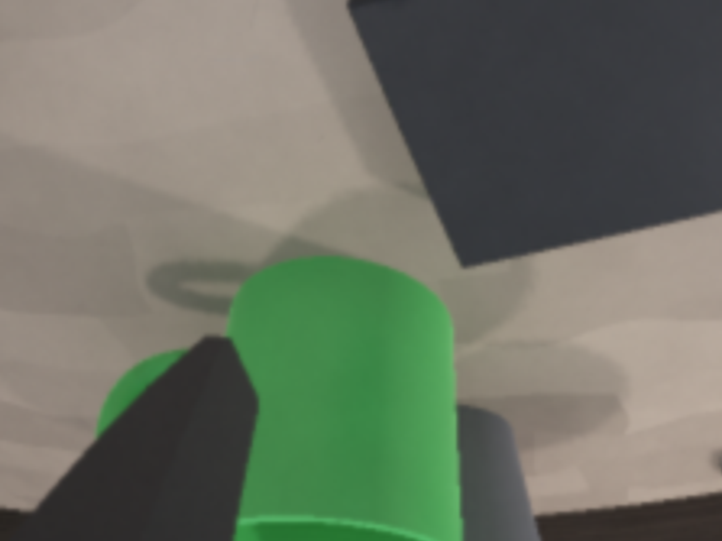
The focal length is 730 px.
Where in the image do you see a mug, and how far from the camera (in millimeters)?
[341, 432], 185 millimeters

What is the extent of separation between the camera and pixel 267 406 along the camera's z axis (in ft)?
0.632

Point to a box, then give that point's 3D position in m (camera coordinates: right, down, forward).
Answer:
[574,66], at (0.043, -0.042, 0.140)

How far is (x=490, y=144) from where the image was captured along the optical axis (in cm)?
15.7

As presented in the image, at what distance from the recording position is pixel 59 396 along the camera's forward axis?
0.309 m

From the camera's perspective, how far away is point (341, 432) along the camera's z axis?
18.5 cm

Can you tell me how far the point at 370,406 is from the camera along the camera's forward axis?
0.629ft
